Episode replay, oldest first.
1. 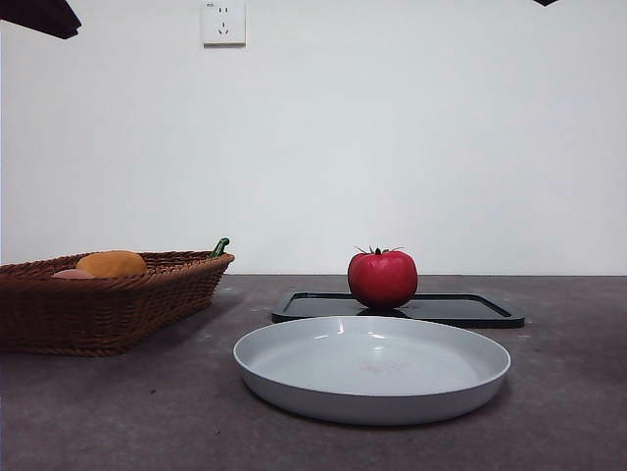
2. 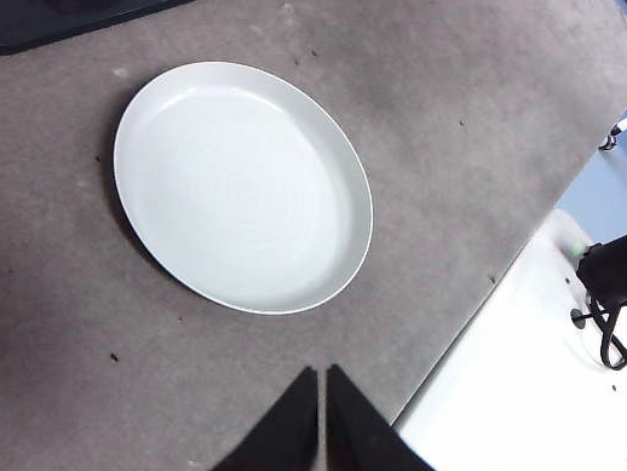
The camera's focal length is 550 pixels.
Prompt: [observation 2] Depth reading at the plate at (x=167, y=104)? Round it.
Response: 37 cm

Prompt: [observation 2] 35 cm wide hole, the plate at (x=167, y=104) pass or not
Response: yep

